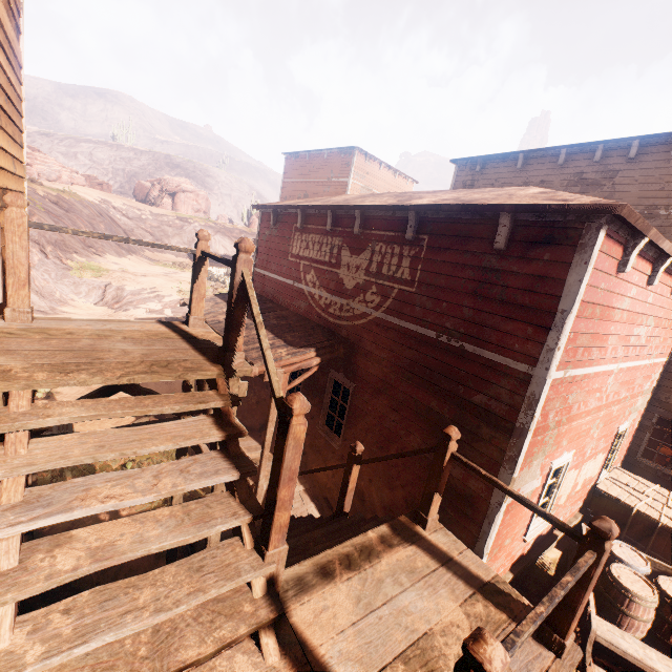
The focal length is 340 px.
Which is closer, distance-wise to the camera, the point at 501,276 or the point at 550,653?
the point at 550,653

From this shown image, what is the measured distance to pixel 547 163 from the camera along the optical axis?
40.2 feet

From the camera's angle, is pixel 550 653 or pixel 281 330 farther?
pixel 281 330

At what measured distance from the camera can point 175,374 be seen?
280cm

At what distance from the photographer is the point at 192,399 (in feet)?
9.22

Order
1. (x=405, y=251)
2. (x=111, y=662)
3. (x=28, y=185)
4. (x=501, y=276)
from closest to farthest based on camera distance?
(x=111, y=662), (x=501, y=276), (x=405, y=251), (x=28, y=185)

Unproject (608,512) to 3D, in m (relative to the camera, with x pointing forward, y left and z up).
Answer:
(8.15, -6.61, -4.29)

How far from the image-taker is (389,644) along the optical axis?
2.46m

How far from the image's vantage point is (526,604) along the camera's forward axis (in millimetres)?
2994

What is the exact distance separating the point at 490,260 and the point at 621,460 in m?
9.01

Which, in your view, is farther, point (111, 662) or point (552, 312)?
point (552, 312)

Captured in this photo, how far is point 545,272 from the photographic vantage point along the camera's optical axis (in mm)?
4480

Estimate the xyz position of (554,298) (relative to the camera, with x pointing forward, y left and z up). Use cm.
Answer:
(440, -287, 49)

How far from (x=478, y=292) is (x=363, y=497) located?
492 centimetres

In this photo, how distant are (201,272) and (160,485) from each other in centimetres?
253

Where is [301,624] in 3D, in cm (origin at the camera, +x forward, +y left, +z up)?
(248, 25, -213)

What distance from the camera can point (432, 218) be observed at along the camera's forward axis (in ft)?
19.5

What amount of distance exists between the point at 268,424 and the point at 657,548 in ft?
29.6

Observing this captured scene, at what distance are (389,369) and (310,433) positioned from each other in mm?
3447

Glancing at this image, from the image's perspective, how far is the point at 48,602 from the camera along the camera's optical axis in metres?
5.26

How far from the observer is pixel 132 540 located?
2.16 metres

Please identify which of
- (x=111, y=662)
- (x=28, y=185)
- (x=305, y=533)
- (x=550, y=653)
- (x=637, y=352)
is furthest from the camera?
(x=28, y=185)

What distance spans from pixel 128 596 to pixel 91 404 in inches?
49.9
